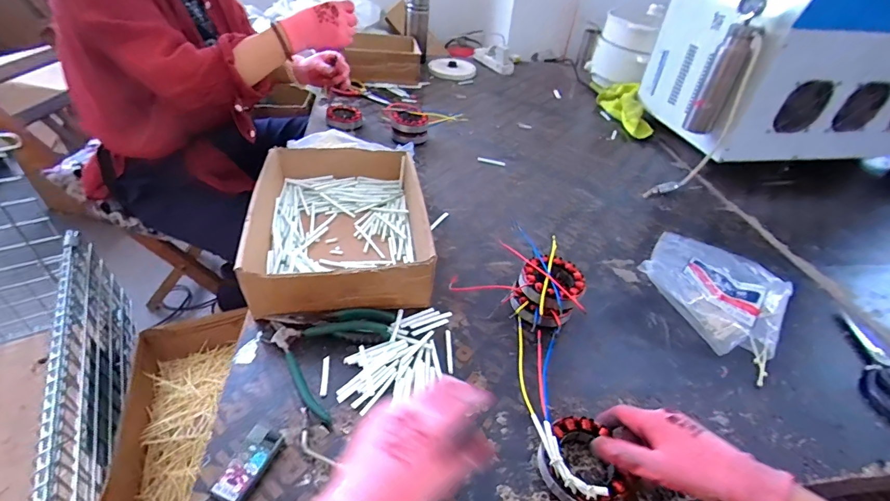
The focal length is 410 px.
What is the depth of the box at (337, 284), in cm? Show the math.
Edge pixels: (236, 256), (437, 256)
True span ≈ 31.7 cm
Span in the image = 437 - 236 = 201 px
Depth = focal length · true span / span in the image = 410 · 31.7 / 201 = 64.7 cm
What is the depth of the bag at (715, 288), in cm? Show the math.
Edge pixels: (638, 268), (783, 321)
True span ≈ 24.0 cm
Span in the image = √((783 - 638)² + (321 - 268)²) = 154 px
Depth = focal length · true span / span in the image = 410 · 24.0 / 154 = 63.9 cm
